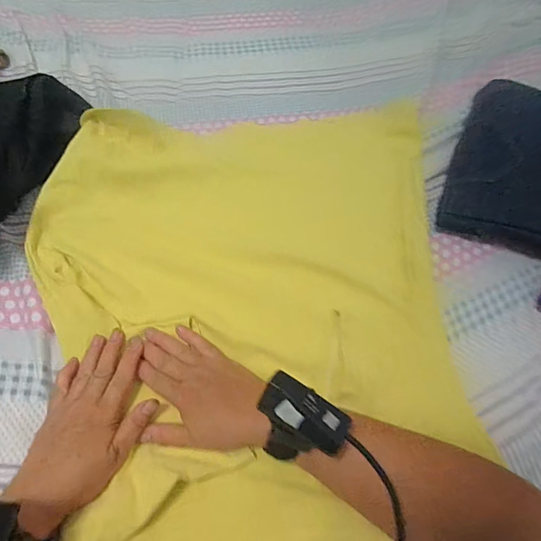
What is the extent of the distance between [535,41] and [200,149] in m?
0.586

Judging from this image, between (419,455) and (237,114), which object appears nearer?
(419,455)

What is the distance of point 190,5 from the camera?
2.377 ft

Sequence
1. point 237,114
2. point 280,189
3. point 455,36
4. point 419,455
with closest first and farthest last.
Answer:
point 419,455 → point 280,189 → point 237,114 → point 455,36

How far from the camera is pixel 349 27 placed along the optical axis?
666mm

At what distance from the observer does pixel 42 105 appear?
468mm

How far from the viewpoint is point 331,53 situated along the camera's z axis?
0.636 metres

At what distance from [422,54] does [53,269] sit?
2.013ft

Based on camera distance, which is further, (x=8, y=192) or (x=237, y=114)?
(x=237, y=114)

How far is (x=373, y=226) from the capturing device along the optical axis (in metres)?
0.451

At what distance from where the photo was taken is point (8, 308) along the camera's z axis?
402 millimetres

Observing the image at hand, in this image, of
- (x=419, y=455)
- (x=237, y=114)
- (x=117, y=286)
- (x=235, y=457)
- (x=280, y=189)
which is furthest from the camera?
(x=237, y=114)

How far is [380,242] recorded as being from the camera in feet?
1.443

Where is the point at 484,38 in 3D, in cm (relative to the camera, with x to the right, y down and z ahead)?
(34.9, -37.4, 64.1)

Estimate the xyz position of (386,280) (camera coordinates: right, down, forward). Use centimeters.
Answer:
(12.9, 1.3, 41.5)

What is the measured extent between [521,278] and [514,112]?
237 millimetres

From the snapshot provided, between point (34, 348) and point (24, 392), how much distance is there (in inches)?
1.72

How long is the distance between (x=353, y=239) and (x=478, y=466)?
0.864ft

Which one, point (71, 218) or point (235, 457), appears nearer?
point (235, 457)

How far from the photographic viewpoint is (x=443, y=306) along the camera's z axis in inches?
16.16

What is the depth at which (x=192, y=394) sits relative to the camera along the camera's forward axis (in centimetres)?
33.3

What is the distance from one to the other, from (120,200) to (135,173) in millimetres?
42

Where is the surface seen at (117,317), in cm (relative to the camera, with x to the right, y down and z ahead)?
(-16.1, 5.2, 39.8)
